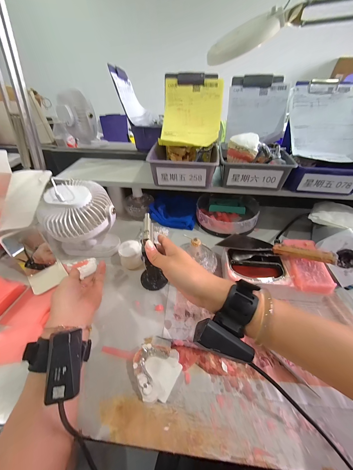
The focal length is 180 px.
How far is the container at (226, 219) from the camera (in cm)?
55.2
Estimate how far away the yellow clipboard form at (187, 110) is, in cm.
45.9
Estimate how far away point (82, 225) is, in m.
0.34
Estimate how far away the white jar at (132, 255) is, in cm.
41.6
